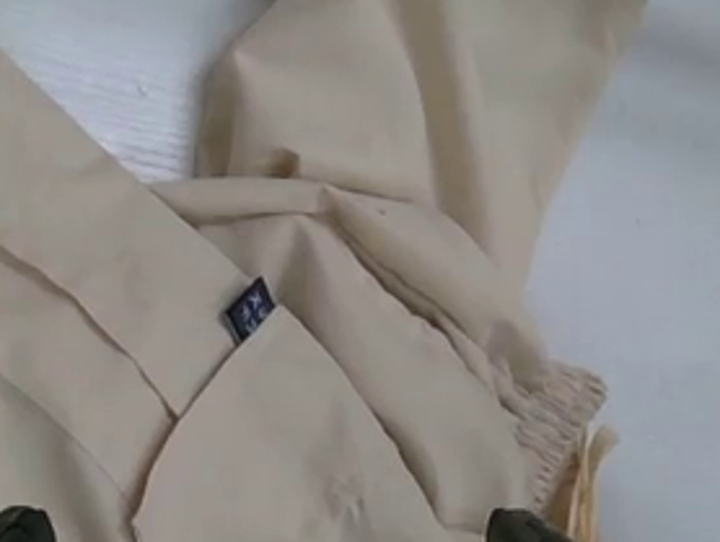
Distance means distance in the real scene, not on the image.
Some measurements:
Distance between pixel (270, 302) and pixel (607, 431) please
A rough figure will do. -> They're about 21 cm apart.
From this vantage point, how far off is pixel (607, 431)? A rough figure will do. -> That's 48 cm.
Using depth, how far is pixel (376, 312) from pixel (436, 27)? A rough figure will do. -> Straight line: 15 cm.
